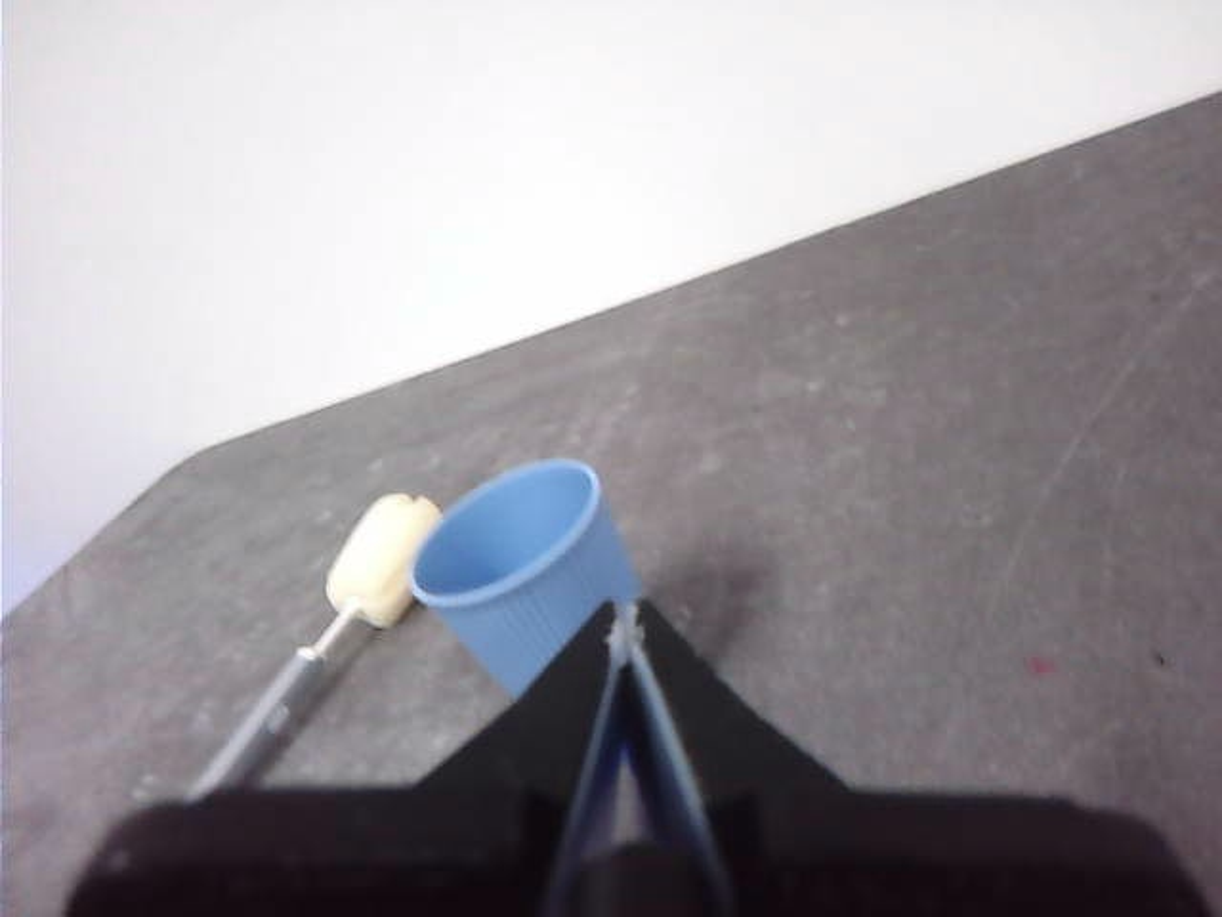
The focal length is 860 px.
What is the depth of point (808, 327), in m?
0.61
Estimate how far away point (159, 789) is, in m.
0.48
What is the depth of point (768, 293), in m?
0.69
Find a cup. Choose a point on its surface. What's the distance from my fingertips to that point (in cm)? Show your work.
Where the fingertips would meet: pixel (625, 621), depth ≈ 13.4 cm
Cup: pixel (493, 591), depth ≈ 29.7 cm
Ahead = object depth − fingertip depth = 29.7 − 13.4 = 16.3 cm
Right of the fingertips ≈ -4.6 cm
Down from the fingertips ≈ 2.1 cm
Distance = √(ahead² + right² + down²) = √(16.3² + (-4.6)² + 2.1²) = 17.1 cm
